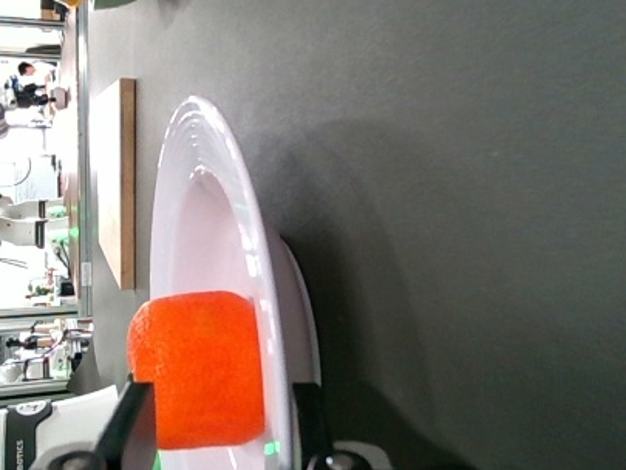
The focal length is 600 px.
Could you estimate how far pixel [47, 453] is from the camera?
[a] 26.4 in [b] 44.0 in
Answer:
[a]
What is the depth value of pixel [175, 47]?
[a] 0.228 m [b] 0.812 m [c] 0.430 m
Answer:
[c]
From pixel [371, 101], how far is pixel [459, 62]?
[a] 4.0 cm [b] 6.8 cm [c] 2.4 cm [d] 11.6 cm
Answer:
[a]
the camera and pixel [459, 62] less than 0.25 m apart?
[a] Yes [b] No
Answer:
[a]
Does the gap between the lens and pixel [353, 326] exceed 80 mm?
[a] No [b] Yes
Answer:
[b]
